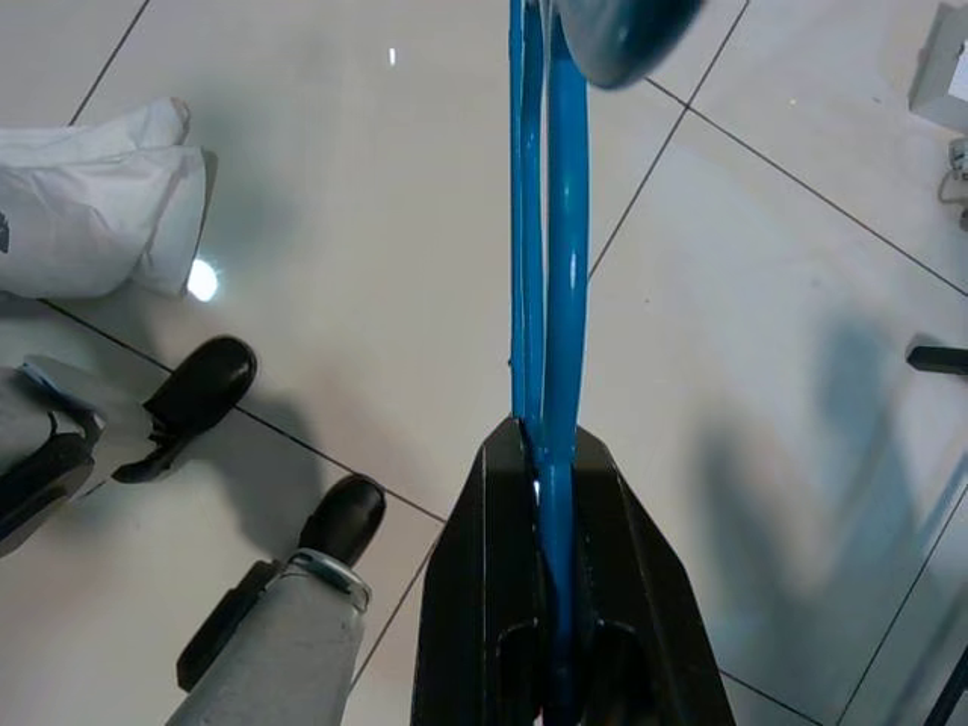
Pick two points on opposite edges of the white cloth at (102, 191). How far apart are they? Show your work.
Actual size ≈ 18.5 cm
Edges: (102, 124), (102, 294)
Size in the image = 294 − 124 = 170 px
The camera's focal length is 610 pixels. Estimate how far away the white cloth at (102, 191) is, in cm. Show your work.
Distance = focal length × actual size ÷ size in the image = 610 × 18.5 ÷ 170 = 66.4 cm
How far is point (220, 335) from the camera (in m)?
0.666
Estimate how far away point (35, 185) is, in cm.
59.3
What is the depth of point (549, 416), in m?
0.072
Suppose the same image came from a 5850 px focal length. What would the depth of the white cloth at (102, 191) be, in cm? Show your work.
Distance = focal length × actual size ÷ size in the image = 5850 × 18.5 ÷ 170 = 636.6 cm
